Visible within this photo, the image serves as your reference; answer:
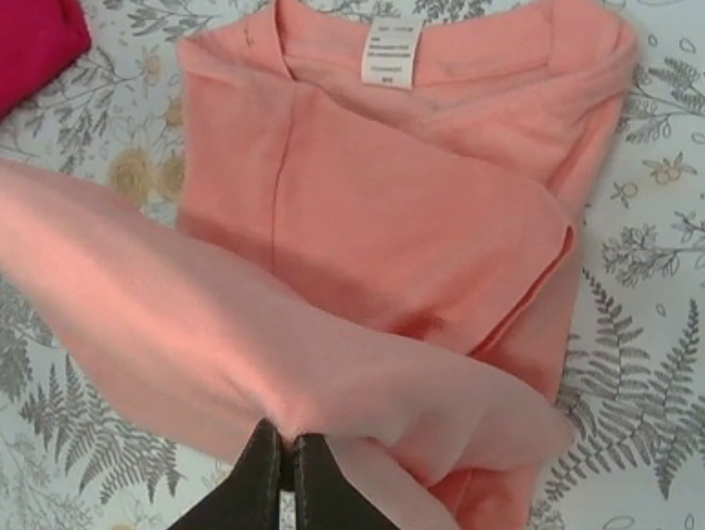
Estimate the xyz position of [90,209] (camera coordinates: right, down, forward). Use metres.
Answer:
(-0.072, -0.015, 0.196)

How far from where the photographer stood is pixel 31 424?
1.576ft

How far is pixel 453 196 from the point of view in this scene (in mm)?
320

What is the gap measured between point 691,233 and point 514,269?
2.74 inches

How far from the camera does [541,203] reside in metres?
0.285

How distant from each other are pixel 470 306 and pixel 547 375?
0.044 m

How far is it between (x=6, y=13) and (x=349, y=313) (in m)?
0.319

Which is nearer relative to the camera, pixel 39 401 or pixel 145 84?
pixel 145 84

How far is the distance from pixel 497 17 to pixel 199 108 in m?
0.152

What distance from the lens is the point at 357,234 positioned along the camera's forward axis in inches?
13.89

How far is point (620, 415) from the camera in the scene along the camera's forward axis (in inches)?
11.69

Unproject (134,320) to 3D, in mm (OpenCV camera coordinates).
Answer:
(-52, 13, 168)

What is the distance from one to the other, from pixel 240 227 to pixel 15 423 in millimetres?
252

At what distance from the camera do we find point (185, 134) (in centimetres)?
39.1

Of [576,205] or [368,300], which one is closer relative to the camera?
[576,205]

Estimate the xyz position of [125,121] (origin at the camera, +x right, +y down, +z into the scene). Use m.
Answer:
(-0.143, -0.090, 0.452)

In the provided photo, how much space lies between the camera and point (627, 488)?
0.960 ft

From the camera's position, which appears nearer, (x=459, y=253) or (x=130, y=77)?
(x=459, y=253)

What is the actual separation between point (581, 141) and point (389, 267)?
0.322 ft

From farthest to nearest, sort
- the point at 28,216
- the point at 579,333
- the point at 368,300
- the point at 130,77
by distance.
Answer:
the point at 130,77, the point at 368,300, the point at 579,333, the point at 28,216

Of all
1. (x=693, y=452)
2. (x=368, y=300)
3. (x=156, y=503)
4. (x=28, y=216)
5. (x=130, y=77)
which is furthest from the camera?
(x=130, y=77)

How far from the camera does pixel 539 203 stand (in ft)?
0.939

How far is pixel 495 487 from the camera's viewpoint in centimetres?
29.7
